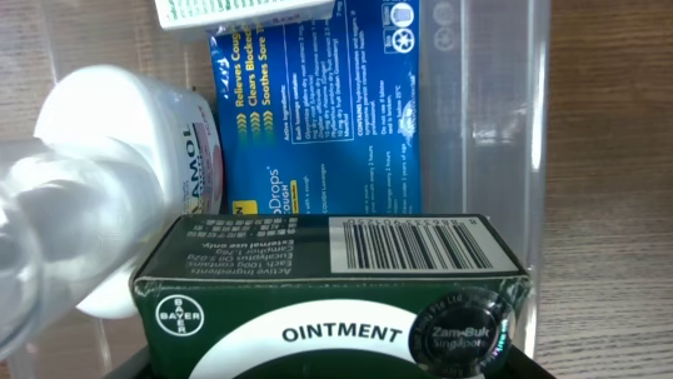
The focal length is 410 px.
Prompt: Given 130 millimetres, is point (51, 274) nearer the camera than that?
Response: Yes

Prompt: Point (663, 205) — depth? Use a full sentence.
Response: In this image, the depth of point (663, 205) is roughly 212 millimetres.

Prompt: the depth at point (653, 169)? Use a full sentence.
Response: In camera coordinates, point (653, 169) has a depth of 209 millimetres.

